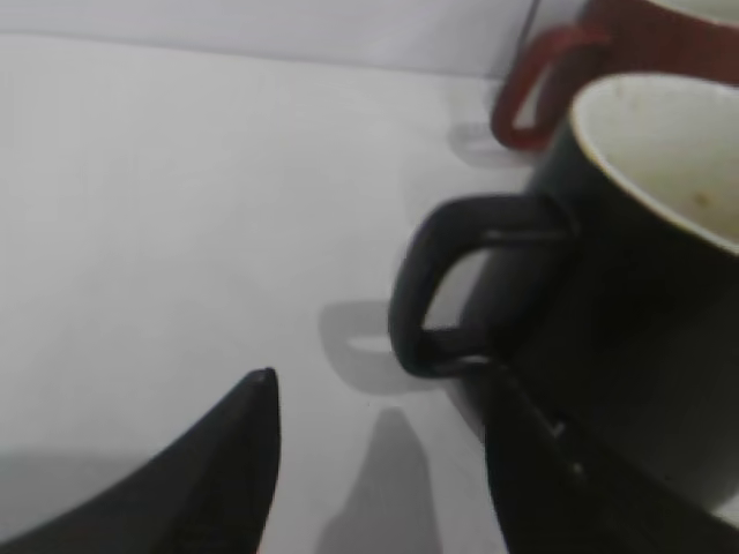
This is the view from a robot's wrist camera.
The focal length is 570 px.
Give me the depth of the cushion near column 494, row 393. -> Not in view.
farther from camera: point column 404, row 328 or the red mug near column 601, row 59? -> The red mug near column 601, row 59.
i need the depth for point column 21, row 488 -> 5.2 inches.
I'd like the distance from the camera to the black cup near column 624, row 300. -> 4.7 inches.
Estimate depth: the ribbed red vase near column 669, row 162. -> Ribbed red vase not visible.
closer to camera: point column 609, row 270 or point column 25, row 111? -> Point column 609, row 270.
